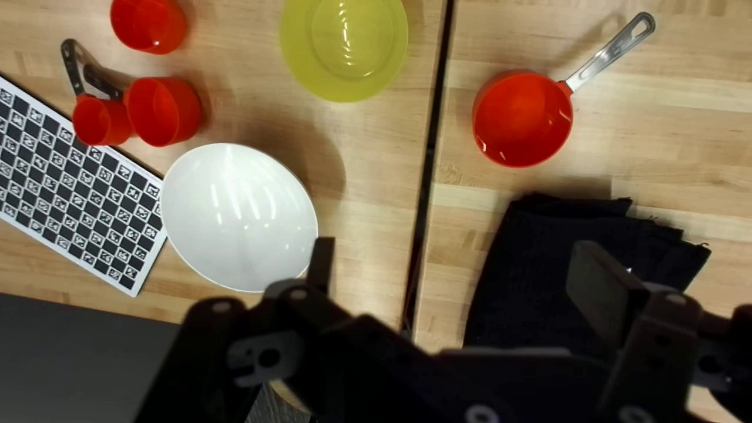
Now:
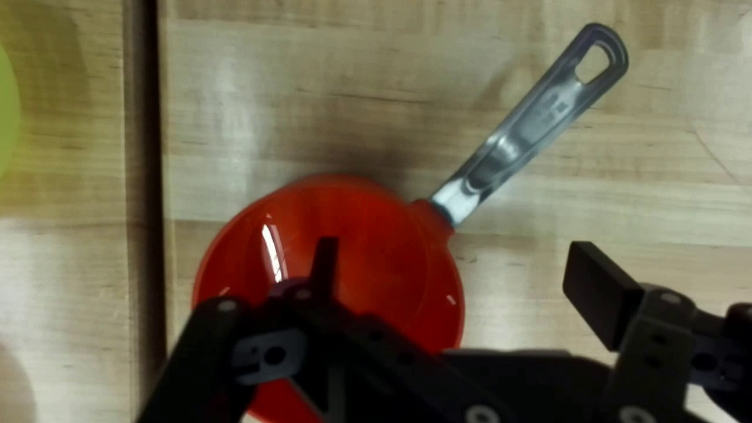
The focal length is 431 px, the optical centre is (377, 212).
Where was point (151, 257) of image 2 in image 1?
[435, 103]
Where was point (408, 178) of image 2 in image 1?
[554, 72]
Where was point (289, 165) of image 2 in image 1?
[501, 65]
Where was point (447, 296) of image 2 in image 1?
[566, 120]
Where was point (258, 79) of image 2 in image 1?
[494, 27]
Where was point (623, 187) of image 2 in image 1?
[654, 79]
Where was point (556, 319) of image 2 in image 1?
[612, 139]
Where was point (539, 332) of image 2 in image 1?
[603, 145]
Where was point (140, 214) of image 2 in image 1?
[435, 84]
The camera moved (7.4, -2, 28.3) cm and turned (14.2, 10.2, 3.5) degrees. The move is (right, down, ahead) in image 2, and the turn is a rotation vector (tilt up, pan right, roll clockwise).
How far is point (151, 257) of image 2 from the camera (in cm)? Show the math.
Match in image 1: (435, 103)
Lens distortion: small
Without the rotation = (435, 103) rotated by (-14.2, -10.2, -3.5) degrees = (354, 212)
Disparity in x = 354 - 151 = 203 px
Pixels from centre = 354 - 377 = -23 px
Depth = (focal length * move right - pixels from centre * move ahead) / disparity = (431 * 7.4 - (-23) * 28.3) / 203 = (3189.4 - (-650.9)) / 203 = 3840.3 / 203 = 18.9 cm
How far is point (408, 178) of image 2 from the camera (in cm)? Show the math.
Match in image 1: (554, 72)
Lens distortion: small
Without the rotation = (554, 72) rotated by (-14.2, -10.2, -3.5) degrees = (458, 181)
Disparity in x = 458 - 408 = 50 px
Pixels from centre = 458 - 377 = 81 px
Depth = (focal length * move right - pixels from centre * move ahead) / disparity = (431 * 7.4 - 81 * 28.3) / 50 = (3189.4 - 2292.3) / 50 = 897.1 / 50 = 17.9 cm
